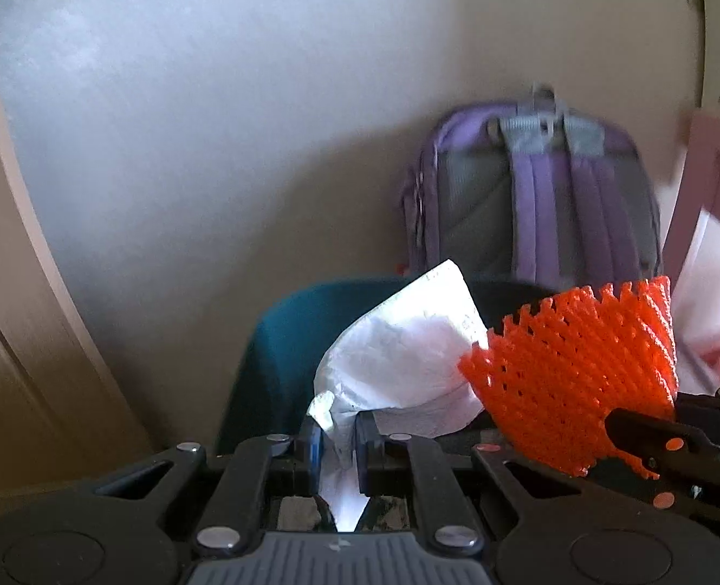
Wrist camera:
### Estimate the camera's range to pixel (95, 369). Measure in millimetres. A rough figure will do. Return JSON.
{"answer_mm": 472}

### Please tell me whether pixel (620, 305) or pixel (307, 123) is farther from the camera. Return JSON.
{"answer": "pixel (307, 123)"}

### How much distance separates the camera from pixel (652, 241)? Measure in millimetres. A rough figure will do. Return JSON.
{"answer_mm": 399}

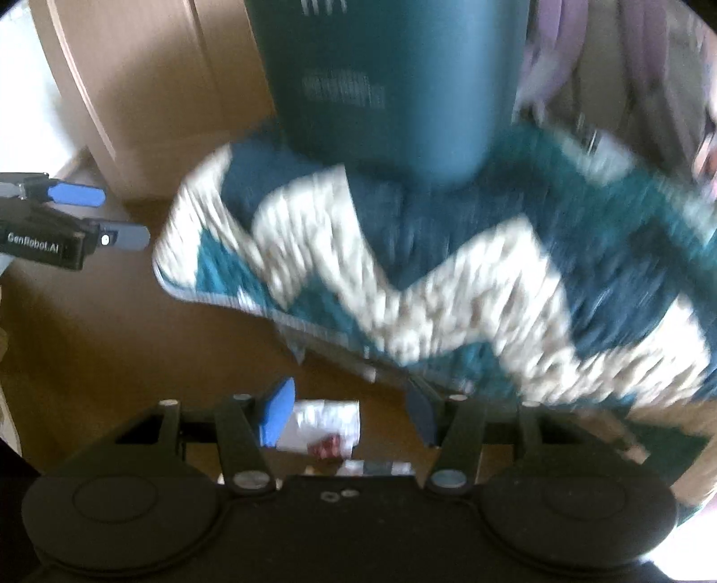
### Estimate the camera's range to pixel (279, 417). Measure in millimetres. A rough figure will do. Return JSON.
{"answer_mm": 105}

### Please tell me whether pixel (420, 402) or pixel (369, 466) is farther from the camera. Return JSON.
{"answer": "pixel (369, 466)"}

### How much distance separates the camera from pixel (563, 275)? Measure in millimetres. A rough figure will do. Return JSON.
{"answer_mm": 179}

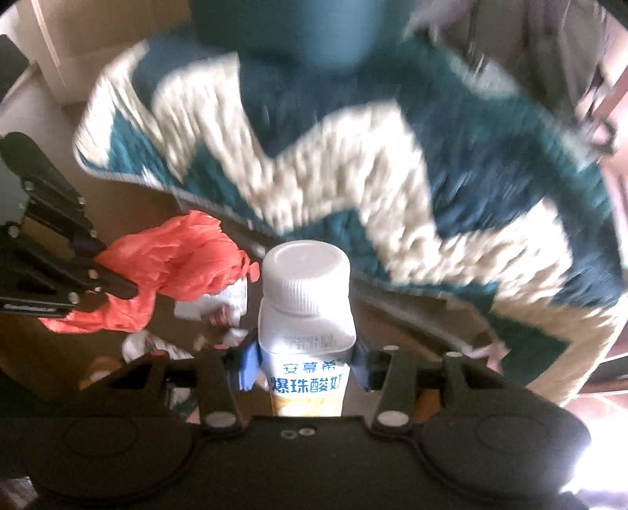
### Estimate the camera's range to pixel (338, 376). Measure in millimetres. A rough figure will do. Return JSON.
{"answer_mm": 118}

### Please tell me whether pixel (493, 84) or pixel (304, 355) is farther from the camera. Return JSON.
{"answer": "pixel (493, 84)"}

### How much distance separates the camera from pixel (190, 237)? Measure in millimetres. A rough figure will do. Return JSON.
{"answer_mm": 204}

